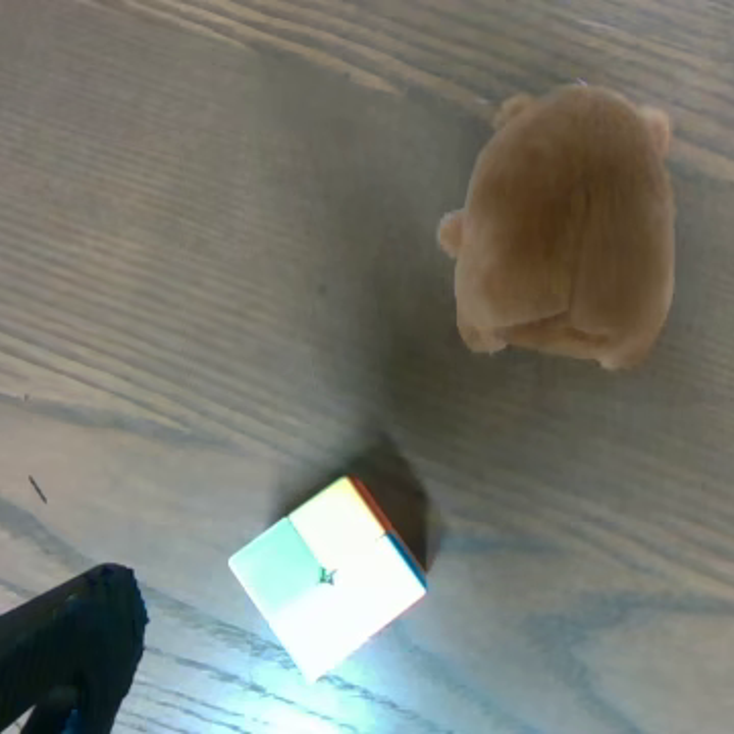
Looking at a see-through print of this image from the printed side, is the small multicoloured cube at pixel [329, 571] to the left or right of the plush?
=> left
If the plush were spun around to face directly toward the small multicoloured cube at pixel [329, 571], which side of the picture would it be facing, left or right?
=> left
When a scanner sweeps this picture from top to bottom, does it reach the small multicoloured cube at pixel [329, 571] later than the plush?
=> yes
